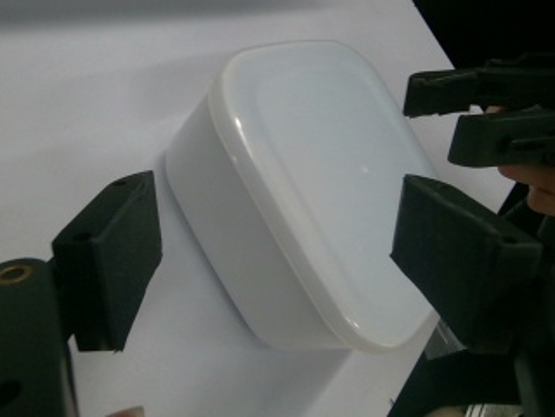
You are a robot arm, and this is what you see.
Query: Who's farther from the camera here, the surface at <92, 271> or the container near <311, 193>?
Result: The container near <311, 193>
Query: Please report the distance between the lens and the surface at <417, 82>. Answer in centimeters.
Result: 22.2 centimeters
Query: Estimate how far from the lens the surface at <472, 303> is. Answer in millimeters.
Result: 82 millimeters
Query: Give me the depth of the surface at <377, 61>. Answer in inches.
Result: 14.6 inches
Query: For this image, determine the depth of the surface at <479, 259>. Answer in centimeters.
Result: 8.0 centimeters
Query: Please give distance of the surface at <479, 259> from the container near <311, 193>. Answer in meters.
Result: 0.066 meters
